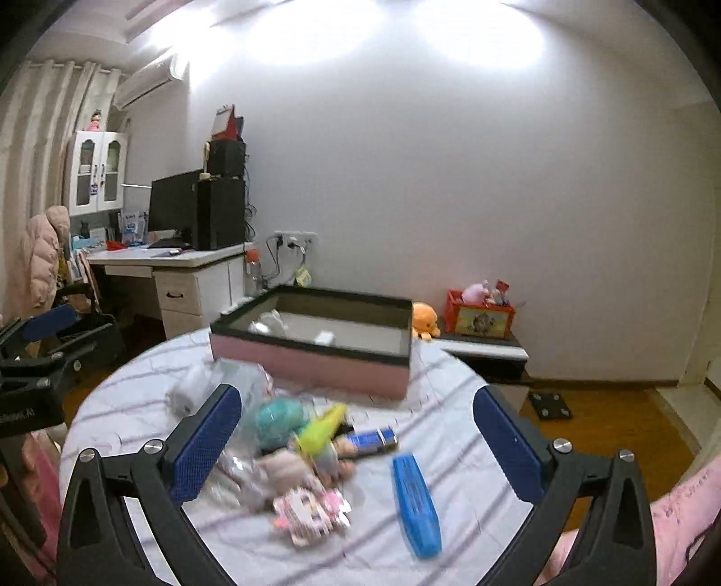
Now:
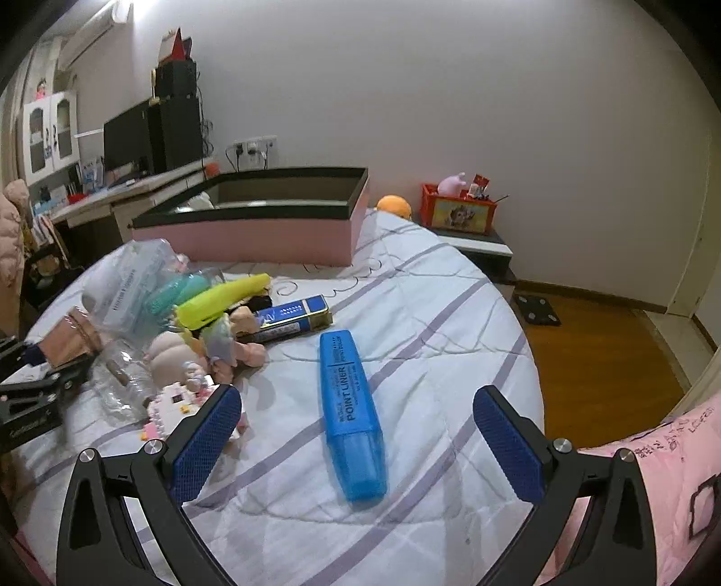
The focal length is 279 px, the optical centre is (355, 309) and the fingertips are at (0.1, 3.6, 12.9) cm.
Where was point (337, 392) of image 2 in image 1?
[410, 497]
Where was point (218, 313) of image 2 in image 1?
[325, 441]
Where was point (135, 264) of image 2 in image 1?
[233, 382]
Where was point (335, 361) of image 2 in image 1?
[406, 478]
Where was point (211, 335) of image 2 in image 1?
[321, 456]
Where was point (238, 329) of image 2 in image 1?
[341, 453]
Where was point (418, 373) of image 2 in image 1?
[457, 483]
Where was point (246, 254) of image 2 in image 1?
[320, 380]
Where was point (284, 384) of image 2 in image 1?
[370, 490]
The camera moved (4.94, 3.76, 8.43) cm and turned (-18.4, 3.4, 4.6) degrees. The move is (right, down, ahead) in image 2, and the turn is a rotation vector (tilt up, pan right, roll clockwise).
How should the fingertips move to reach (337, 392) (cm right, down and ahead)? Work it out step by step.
Match in image 1: (410, 497)
Lens distortion: too large to triangulate
Depth by eye ~ 13.2 cm
Right of the camera ~ -0.8 cm
Down from the camera ~ 4.1 cm
Offset = (right, down, depth) - fingertips = (-0.8, 4.1, 13.2) - (0.1, 3.6, 12.9) = (-0.9, 0.5, 0.3) cm
Would the fingertips close on that exact spot? yes
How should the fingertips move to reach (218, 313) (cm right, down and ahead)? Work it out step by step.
Match in image 1: (325, 441)
Lens distortion: too large to triangulate
Depth by eye ~ 15.1 cm
Right of the camera ~ -8.1 cm
Down from the camera ~ 0.3 cm
Offset = (right, down, depth) - fingertips = (-8.1, 0.3, 15.1) - (0.1, 3.6, 12.9) = (-8.2, -3.3, 2.2) cm
Would the fingertips close on that exact spot? no
